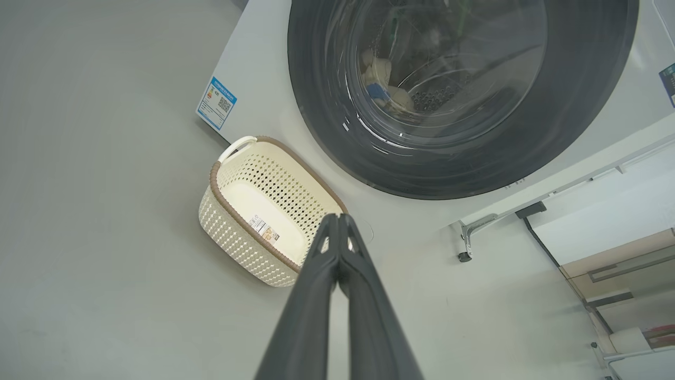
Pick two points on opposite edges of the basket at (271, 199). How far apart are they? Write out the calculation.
True size: about 24.5 cm
Endpoints: (229, 255), (301, 161)
Size in the image = sqrt((301 - 229)^2 + (255 - 161)^2) = 118 px
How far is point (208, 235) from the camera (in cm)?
50.0
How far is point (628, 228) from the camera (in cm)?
263.4
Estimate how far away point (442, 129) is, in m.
0.481
